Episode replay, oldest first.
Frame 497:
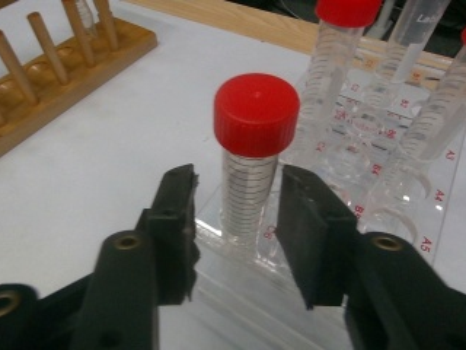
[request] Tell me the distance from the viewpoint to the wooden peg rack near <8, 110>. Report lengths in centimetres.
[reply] 23
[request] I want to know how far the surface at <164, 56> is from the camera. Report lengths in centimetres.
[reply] 31
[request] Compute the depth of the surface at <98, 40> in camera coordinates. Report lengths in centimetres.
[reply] 30
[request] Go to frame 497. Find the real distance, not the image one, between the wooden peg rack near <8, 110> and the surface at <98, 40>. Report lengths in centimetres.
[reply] 11
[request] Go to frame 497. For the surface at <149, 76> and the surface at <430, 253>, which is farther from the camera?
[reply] surface at <149, 76>
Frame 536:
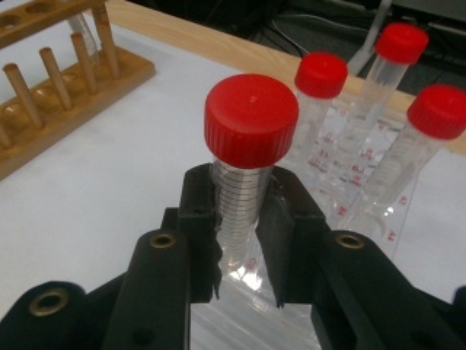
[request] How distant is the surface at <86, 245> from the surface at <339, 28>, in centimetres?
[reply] 187
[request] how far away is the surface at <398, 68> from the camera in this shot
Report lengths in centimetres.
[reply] 17
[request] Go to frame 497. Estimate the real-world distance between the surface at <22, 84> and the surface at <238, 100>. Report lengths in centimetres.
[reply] 22
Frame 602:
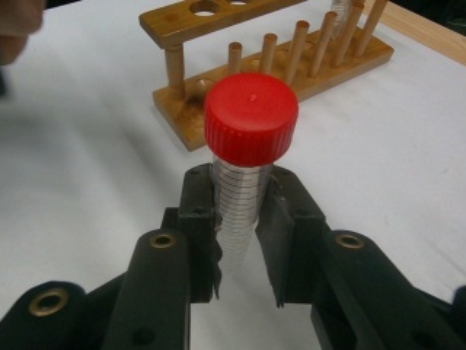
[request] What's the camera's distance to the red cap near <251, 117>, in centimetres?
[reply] 5
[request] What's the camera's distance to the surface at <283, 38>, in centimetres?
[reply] 37
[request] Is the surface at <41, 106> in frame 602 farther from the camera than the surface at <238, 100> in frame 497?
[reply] Yes
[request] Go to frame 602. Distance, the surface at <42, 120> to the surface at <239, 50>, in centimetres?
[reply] 18
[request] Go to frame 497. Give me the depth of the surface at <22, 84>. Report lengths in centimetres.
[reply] 22
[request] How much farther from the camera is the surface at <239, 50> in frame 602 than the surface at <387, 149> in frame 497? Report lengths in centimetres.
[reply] 7
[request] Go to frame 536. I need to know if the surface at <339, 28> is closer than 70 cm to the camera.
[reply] No
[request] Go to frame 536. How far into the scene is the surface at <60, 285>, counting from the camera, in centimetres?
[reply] 6
